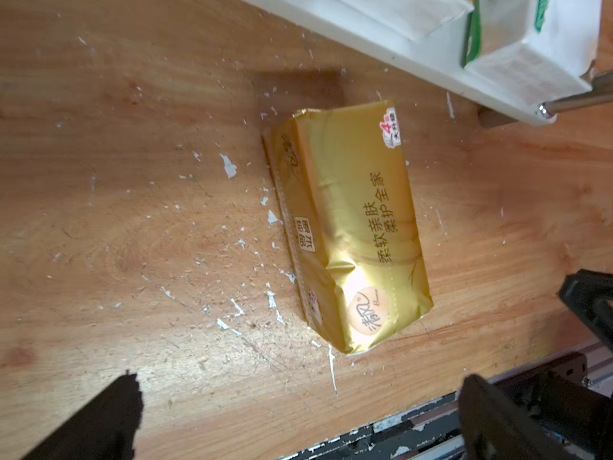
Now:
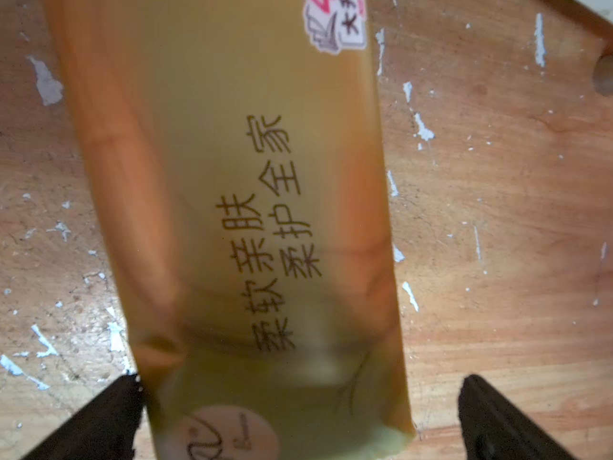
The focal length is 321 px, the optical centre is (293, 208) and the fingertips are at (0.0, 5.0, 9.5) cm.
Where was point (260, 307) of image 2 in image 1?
[379, 244]
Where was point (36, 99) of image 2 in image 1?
[225, 175]
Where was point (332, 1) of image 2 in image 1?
[390, 129]
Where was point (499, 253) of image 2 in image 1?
[451, 222]
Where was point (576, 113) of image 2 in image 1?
[474, 140]
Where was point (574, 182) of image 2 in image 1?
[479, 176]
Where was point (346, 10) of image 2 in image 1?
[394, 131]
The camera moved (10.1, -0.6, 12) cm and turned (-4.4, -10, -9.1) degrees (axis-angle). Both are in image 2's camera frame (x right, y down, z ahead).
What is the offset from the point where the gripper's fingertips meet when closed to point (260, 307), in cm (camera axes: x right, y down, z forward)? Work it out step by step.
Same point in image 1: (379, 244)
Lens distortion: small
With the camera's turn undone = (379, 244) rotated by (4.4, 10, 9.1) degrees = (436, 239)
Shift in x = 436 − 260 = 176 px
Pixels from centre = 436 − 293 = 143 px
Depth = (focal length × move right − pixels from centre × move ahead) / shift = (321 × 10.1 − 143 × 12) / 176 = (3242.1 − 1716) / 176 = 1526.1 / 176 = 8.7 cm
Right of the camera ≈ -0.9 cm
Down from the camera ≈ 2.5 cm
Offset = (right, down, depth) − fingertips = (-0.9, 2.5, 8.7) − (0.0, 5.0, 9.5) = (-0.9, -2.5, -0.8) cm
Would the fingertips close on that exact spot? no
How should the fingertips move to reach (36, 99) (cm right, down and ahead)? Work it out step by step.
Same point in image 1: (225, 175)
Lens distortion: small
With the camera's turn undone = (225, 175) rotated by (4.4, 10, 9.1) degrees = (289, 145)
Shift in x = 289 − 36 = 253 px
Pixels from centre = 289 − 293 = -4 px
Depth = (focal length × move right − pixels from centre × move ahead) / shift = (321 × 10.1 − (-4) × 12) / 253 = (3242.1 − (-48)) / 253 = 3290.1 / 253 = 13.0 cm
Right of the camera ≈ -10.5 cm
Down from the camera ≈ -4.1 cm
Offset = (right, down, depth) − fingertips = (-10.5, -4.1, 13.0) − (0.0, 5.0, 9.5) = (-10.5, -9.1, 3.5) cm
Would the fingertips close on that exact spot? no
